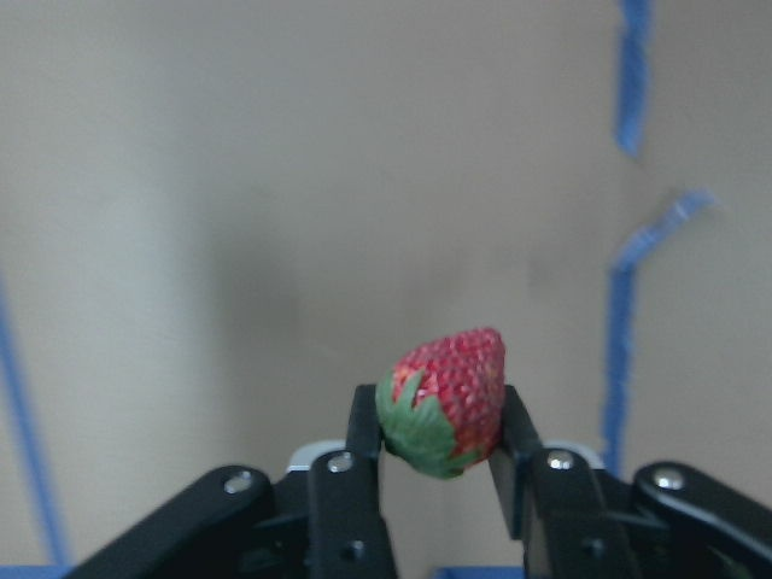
(1) Does the strawberry measure less than 1.2 centimeters from side to side? Format: JSON
Solution: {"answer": false}
